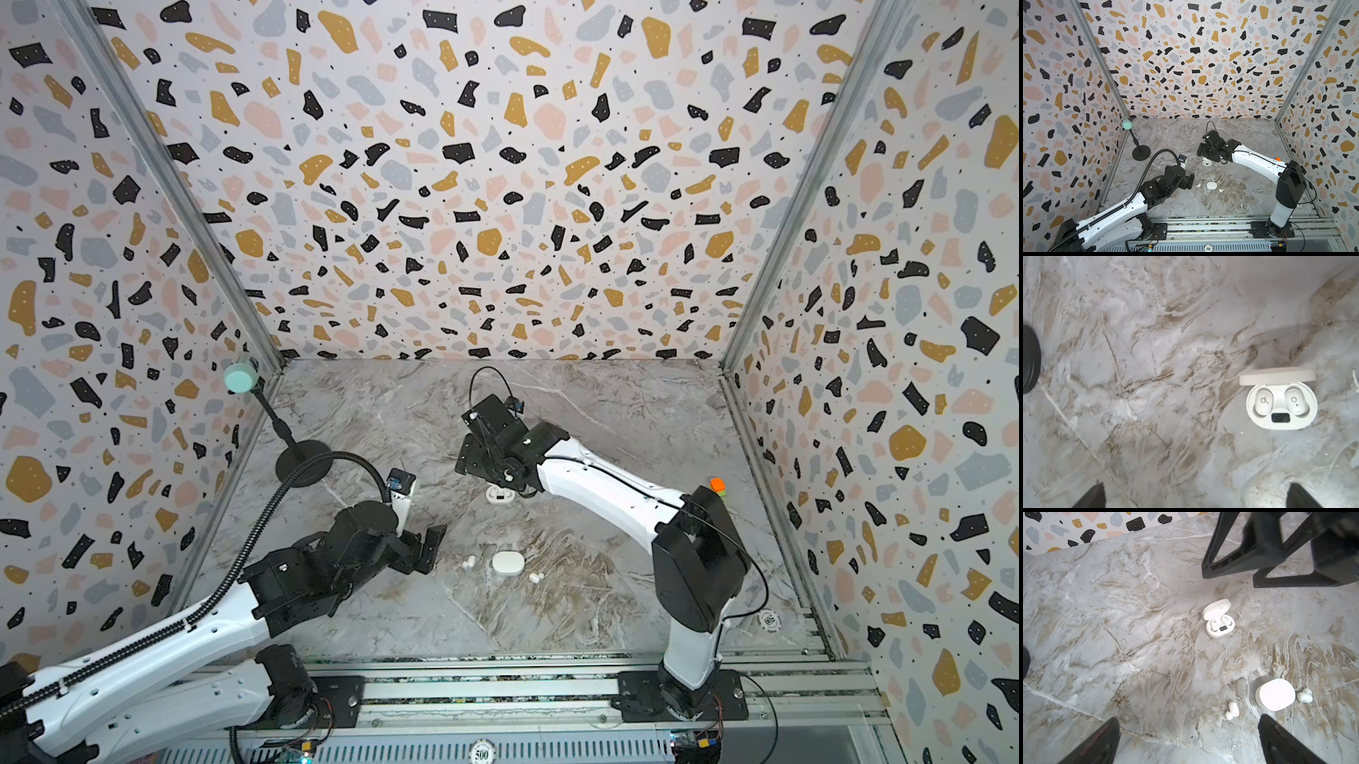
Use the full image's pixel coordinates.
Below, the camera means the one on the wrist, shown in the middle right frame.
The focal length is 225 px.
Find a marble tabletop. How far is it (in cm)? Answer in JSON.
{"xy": [1158, 309], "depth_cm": 27.6}
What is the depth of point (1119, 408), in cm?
30.3
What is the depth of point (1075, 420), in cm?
34.0
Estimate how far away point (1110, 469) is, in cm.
31.1
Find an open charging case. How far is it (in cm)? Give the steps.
Position in the image: (1296, 423)
Endpoints: (1245, 401), (1315, 397)
Size in the image = √((1315 - 1245)² + (401 - 397)²) = 70 px
True size ≈ 5.9 cm
Distance = focal length · true size / size in the image = 225 · 5.9 / 70 = 19.0 cm
